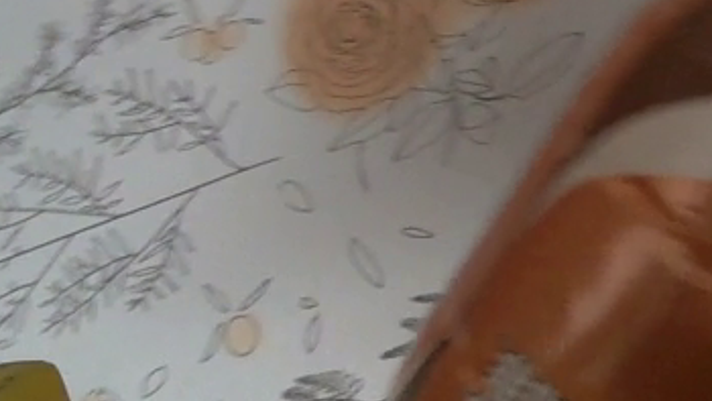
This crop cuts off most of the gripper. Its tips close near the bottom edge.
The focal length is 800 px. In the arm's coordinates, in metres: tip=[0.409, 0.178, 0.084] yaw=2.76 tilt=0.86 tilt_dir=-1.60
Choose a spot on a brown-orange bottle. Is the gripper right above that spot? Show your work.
Brown-orange bottle: pixel (674, 357)
Going straight down, the gripper lands at: (594, 388)
Offset right in the image ≈ 0.025 m
Offset up in the image ≈ 0.003 m
Image right, in the arm's axes = (cos(yaw), sin(yaw)) = (cos(2.76), sin(2.76)) = (-0.928, 0.372)
Image up, in the arm's axes = (-sin(yaw), cos(yaw)) = (-0.372, -0.928)
Move = offset right × image right + offset up × image up = 0.025 × (-0.928, 0.372) + 0.003 × (-0.372, -0.928) = (-0.024, 0.007) m
Goal = tip + move = (0.409, 0.178) + (-0.024, 0.007) = (0.385, 0.185) m
Length of the move = √((-0.024)² + 0.007²) = 0.025 m
Lined up (within 0.02 m)? 0.025 ≥ 0.02, so no
